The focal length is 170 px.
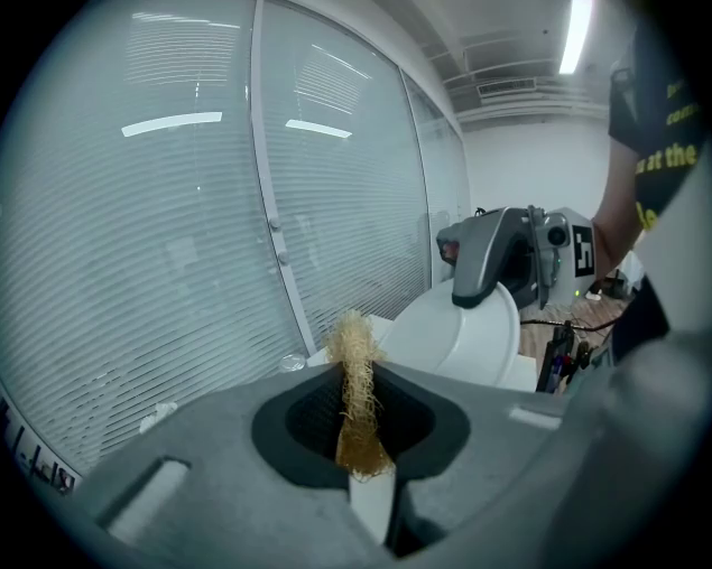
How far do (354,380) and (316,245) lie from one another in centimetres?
50.6

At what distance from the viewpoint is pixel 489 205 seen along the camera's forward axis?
215.9 centimetres

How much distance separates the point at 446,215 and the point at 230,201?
1686 mm

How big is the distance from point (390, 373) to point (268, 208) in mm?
474

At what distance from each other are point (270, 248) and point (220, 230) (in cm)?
14.0

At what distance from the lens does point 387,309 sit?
90.9cm

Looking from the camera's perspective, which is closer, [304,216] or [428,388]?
[428,388]

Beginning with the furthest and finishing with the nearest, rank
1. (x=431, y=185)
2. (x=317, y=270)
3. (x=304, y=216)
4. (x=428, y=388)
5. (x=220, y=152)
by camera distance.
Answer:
1. (x=431, y=185)
2. (x=317, y=270)
3. (x=304, y=216)
4. (x=220, y=152)
5. (x=428, y=388)

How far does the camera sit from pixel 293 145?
0.417 metres

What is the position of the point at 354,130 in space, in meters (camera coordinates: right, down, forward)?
(-0.005, -0.654, 0.566)

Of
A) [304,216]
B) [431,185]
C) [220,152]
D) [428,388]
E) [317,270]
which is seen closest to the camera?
[428,388]

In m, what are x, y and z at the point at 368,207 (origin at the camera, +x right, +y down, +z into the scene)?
(0.053, -0.333, 0.691)

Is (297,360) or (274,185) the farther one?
(274,185)

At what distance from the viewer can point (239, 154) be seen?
1.056ft

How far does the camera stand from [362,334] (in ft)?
0.364

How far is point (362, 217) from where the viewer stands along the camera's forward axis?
67.7 centimetres

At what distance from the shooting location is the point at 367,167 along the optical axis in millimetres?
651

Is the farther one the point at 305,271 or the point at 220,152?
the point at 305,271

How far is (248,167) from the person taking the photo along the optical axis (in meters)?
0.348

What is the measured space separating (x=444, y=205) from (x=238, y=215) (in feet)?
5.304

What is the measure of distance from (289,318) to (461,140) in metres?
3.301

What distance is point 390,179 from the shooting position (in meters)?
0.776

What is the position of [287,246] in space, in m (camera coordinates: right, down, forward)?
(-0.204, -0.112, 0.477)
